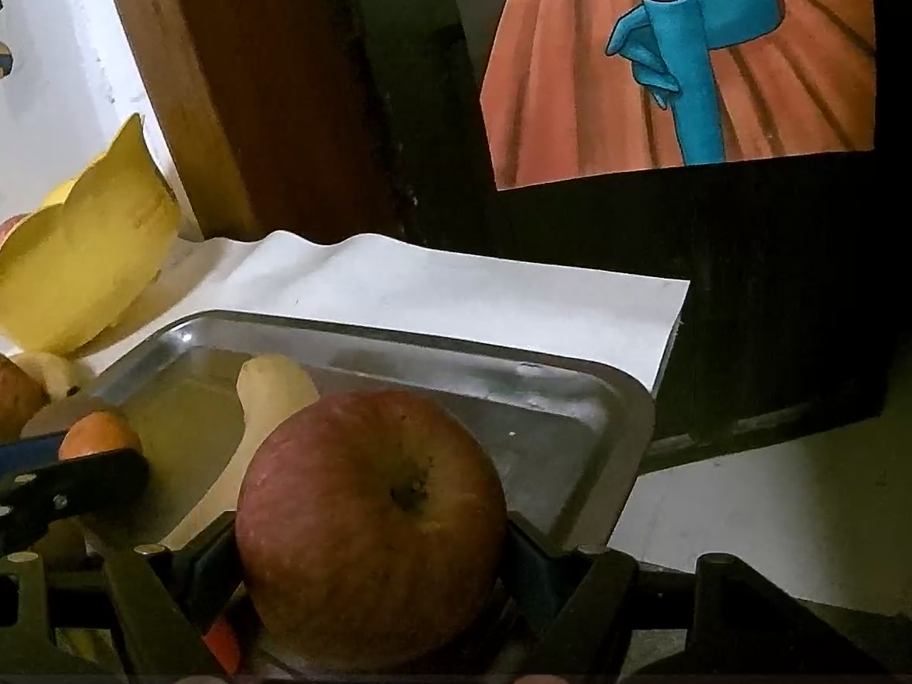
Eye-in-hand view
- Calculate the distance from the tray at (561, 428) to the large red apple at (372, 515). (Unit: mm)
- Roughly 121 millimeters.
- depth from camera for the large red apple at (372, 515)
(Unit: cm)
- Roughly 10.7 centimeters.
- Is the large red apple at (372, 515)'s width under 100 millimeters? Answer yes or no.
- Yes.
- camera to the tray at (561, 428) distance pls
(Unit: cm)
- Roughly 20.6 centimeters.
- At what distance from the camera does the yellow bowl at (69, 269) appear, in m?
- Roughly 0.329 meters.
